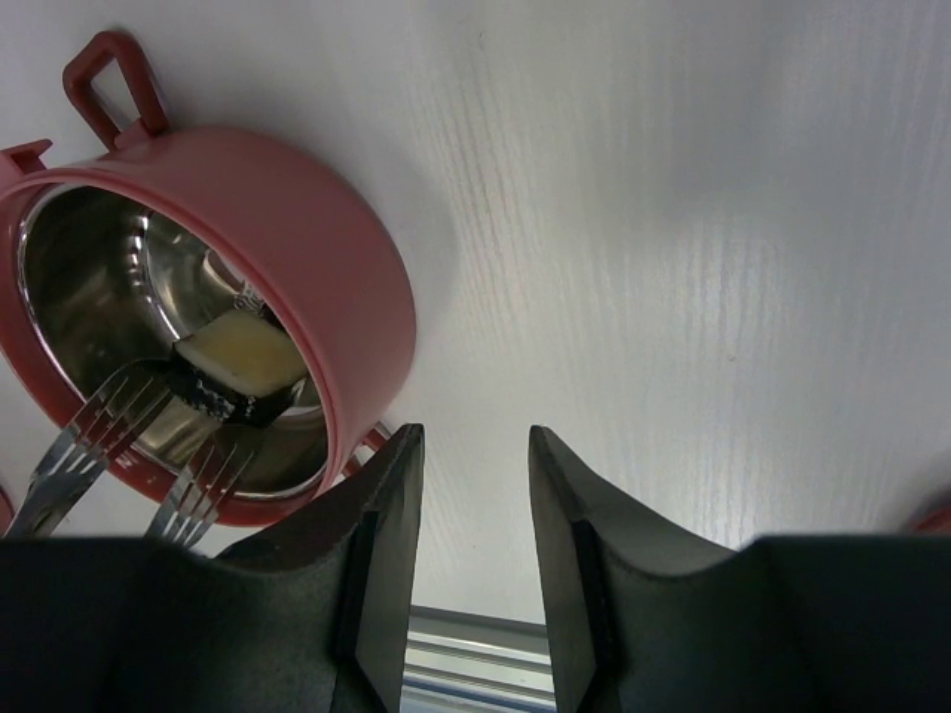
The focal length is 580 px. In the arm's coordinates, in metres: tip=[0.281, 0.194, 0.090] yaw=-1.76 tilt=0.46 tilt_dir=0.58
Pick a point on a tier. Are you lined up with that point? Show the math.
Tier: at (349, 282)
Spot straight below the gripper: (548, 306)
Gap right in the image ≈ -0.059 m
Gap up in the image ≈ 0.017 m
Image right, in the arm's axes = (cos(yaw), sin(yaw)) = (cos(-1.76), sin(-1.76)) = (-0.188, -0.982)
Image up, in the arm's axes = (-sin(yaw), cos(yaw)) = (0.982, -0.188)
Move = gap right × image right + gap up × image up = -0.059 × (-0.188, -0.982) + 0.017 × (0.982, -0.188) = (0.028, 0.055) m
Goal = tip + move = (0.281, 0.194) + (0.028, 0.055) = (0.309, 0.249) m
Length of the move = √(0.028² + 0.055²) = 0.062 m
Lined up (within 0.02 m)? 0.062 ≥ 0.02, so no
